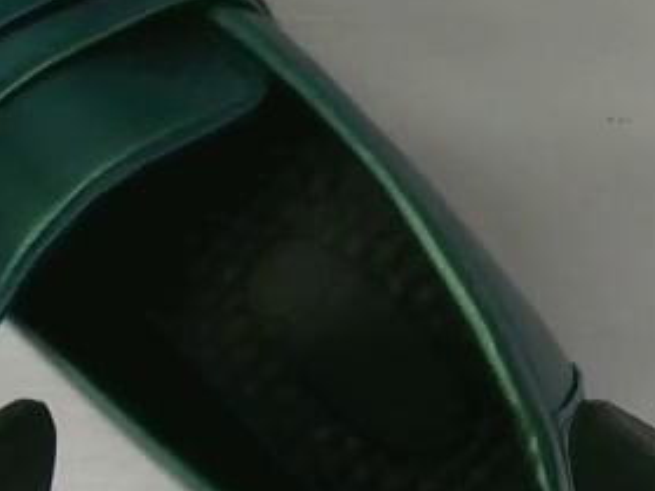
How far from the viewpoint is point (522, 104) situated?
259mm

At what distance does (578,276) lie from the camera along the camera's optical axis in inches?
10.24

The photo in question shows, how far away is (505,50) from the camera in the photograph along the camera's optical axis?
0.259 metres

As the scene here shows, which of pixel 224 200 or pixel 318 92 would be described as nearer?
pixel 318 92

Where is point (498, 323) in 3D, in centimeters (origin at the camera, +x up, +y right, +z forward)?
(-1.4, 3.1, 16.9)

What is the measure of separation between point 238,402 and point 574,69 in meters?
0.130

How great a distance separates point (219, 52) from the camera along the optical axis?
189 millimetres

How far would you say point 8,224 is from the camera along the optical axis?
171 mm

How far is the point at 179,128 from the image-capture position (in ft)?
0.572

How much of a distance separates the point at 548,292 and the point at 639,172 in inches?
1.65

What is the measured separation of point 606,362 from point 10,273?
0.168 metres

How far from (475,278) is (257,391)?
0.093 m

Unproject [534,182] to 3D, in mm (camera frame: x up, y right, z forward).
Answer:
(18, 58, 260)

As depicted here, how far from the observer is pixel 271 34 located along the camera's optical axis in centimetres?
19.2

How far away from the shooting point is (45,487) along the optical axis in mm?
142

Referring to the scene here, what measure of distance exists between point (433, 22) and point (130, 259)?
0.348 ft

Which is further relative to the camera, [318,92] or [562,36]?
[562,36]

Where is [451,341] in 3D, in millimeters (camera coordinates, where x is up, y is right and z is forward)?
(-25, 33, 241)

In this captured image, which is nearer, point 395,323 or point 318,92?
point 318,92

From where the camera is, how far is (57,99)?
0.584 feet
